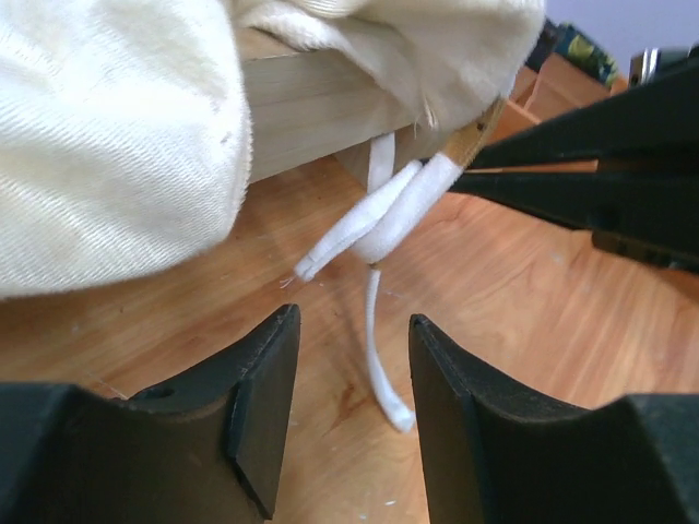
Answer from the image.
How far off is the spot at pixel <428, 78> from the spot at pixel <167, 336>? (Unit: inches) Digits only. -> 5.7
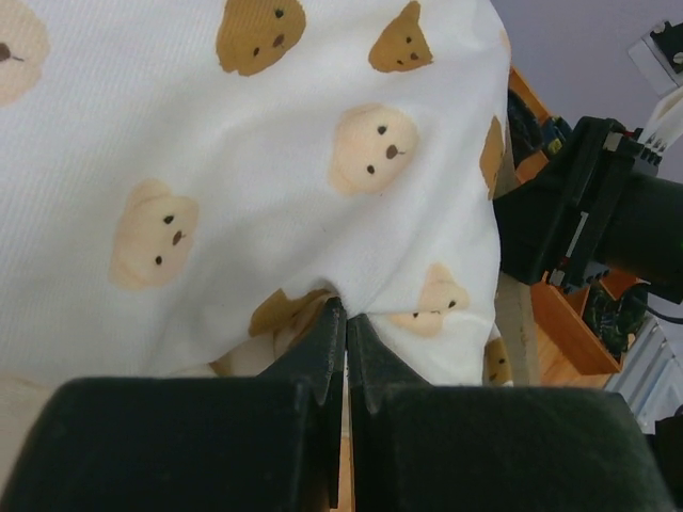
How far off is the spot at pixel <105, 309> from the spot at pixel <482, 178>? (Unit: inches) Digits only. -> 5.9
